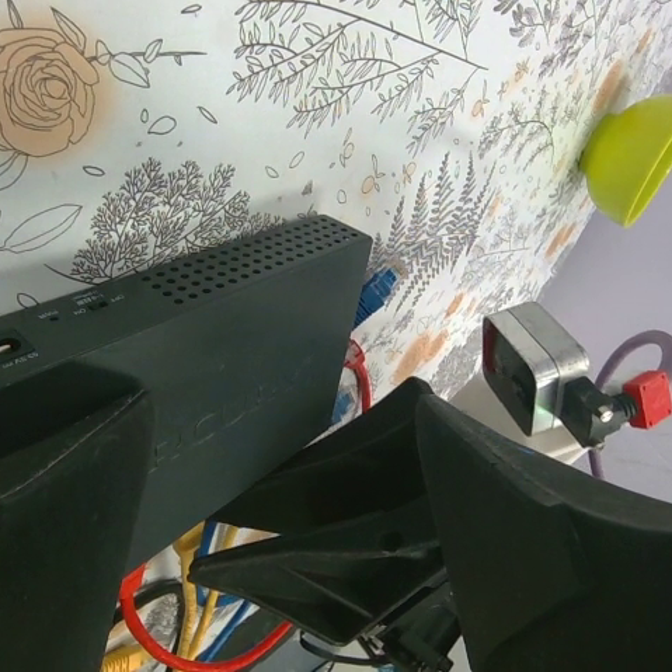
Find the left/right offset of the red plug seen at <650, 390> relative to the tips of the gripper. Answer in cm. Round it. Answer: 13 cm to the right.
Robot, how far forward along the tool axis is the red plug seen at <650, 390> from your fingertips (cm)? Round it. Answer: 3 cm.
